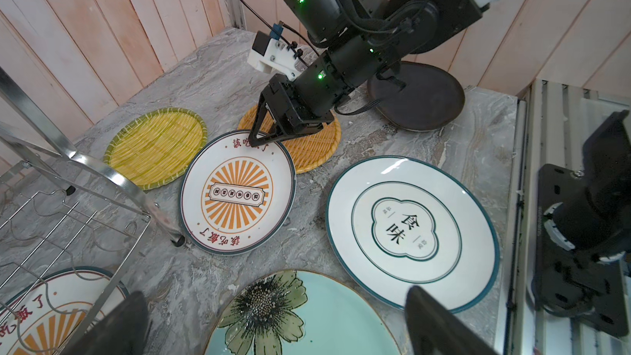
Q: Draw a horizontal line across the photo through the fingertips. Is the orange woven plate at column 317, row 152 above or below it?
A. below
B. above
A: B.
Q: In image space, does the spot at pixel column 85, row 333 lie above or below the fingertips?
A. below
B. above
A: A.
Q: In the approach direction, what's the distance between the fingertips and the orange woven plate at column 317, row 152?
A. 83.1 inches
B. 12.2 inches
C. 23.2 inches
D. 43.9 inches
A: B.
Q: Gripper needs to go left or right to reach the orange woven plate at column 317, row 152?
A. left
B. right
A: B.
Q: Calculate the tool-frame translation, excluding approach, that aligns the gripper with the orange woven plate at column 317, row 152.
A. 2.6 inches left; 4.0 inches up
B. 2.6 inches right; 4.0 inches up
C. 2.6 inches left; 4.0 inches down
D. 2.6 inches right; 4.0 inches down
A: D.
